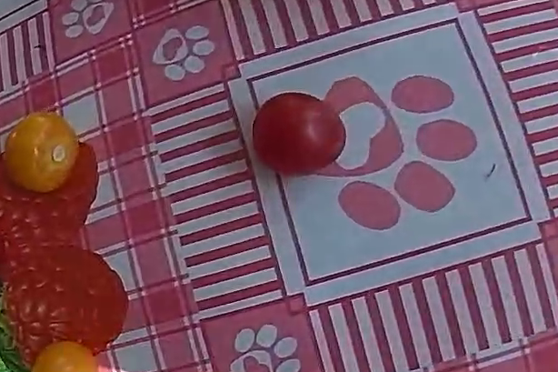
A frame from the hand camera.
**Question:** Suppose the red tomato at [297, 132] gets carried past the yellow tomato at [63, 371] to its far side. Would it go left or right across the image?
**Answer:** left

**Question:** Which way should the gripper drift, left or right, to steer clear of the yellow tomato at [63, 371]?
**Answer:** right

